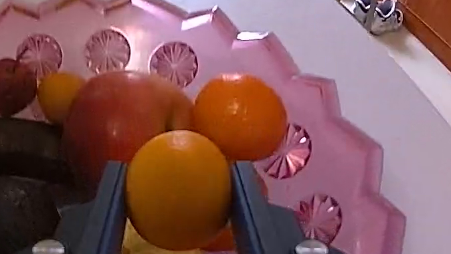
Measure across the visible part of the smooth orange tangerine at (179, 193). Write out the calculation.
Real size ≈ 3.3 cm
Opposite edges: (179, 130), (179, 251)
Size in the image = 251 − 130 = 121 px
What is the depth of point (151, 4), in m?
0.248
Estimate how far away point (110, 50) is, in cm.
25.0
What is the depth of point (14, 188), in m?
0.162
